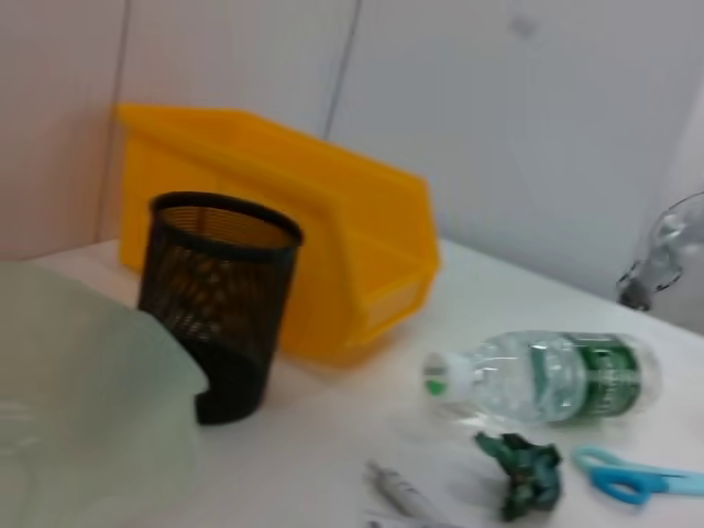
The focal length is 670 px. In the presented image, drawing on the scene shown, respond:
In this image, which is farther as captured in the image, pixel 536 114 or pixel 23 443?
pixel 536 114

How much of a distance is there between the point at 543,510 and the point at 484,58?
0.570m

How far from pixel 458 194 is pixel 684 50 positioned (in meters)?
0.286

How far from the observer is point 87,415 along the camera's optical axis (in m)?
0.305

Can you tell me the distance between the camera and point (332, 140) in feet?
2.864

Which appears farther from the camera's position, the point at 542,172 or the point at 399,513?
the point at 542,172

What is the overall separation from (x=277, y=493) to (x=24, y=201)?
0.274 meters

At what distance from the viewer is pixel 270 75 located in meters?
0.687

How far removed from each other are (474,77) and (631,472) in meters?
0.522

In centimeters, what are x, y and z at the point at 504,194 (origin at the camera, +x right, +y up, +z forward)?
(19.5, 8.9, 81.8)

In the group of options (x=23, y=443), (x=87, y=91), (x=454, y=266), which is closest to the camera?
(x=23, y=443)

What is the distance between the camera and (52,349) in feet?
1.046

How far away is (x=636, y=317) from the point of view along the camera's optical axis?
2.406 ft

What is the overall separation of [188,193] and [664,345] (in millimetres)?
515

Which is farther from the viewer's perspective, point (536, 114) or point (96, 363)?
point (536, 114)

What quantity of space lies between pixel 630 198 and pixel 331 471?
1.870ft

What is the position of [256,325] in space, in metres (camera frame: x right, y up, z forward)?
(-0.046, -0.030, 0.348)

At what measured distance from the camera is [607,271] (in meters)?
0.800

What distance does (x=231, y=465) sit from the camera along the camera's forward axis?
1.094 feet

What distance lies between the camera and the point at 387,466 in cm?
36.6

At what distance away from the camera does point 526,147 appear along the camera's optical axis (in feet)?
2.619

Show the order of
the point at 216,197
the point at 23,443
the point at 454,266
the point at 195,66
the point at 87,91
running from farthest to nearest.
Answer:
the point at 454,266, the point at 195,66, the point at 87,91, the point at 216,197, the point at 23,443

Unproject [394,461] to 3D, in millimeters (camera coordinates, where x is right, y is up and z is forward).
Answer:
(28, -108, 374)
